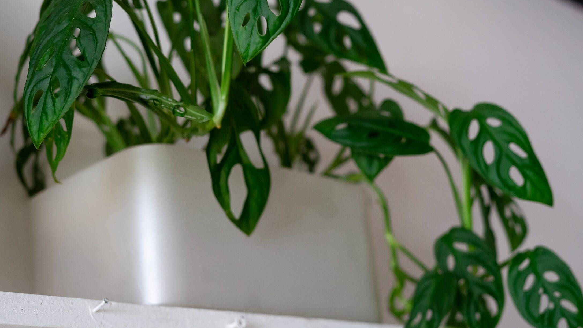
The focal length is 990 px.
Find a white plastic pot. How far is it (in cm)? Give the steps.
Pixel: (195, 240)
Opposite edges: (33, 221), (371, 260)
Span in pixels = √((371 − 33)² + (260 − 221)²) = 340 px
Real span ≈ 22.6 cm
Distance from the camera = focal length × real span / span in pixels = 990 × 22.6 / 340 = 65.8 cm
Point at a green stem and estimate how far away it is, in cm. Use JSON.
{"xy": [205, 46], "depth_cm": 63.2}
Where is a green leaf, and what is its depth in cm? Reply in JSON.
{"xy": [66, 49], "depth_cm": 52.6}
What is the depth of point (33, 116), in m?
0.516
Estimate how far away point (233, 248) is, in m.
0.659
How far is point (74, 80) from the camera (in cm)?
51.5
